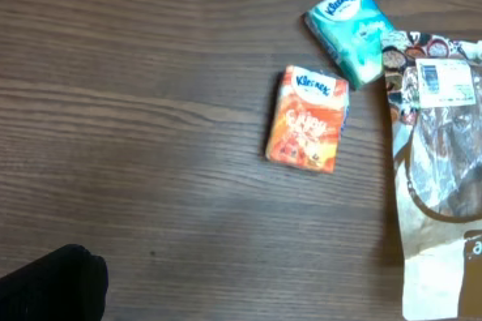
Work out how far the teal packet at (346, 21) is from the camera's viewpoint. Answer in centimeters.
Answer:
Looks like 33.8 centimeters.
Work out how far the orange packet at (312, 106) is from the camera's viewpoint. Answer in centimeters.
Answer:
Looks like 31.9 centimeters.
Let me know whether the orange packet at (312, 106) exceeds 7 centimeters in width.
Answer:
no
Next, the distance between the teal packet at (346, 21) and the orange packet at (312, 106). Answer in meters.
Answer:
Around 0.076 meters, point to point.
